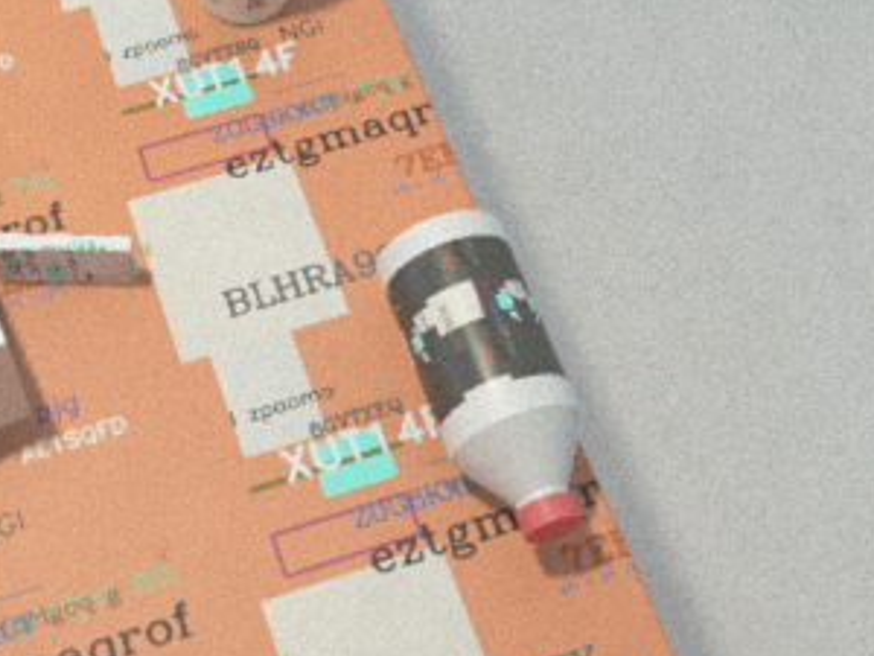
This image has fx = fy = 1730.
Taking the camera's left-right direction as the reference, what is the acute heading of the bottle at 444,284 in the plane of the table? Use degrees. 70
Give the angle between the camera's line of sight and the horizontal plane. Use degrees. 63
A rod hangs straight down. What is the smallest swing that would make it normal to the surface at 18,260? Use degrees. 87
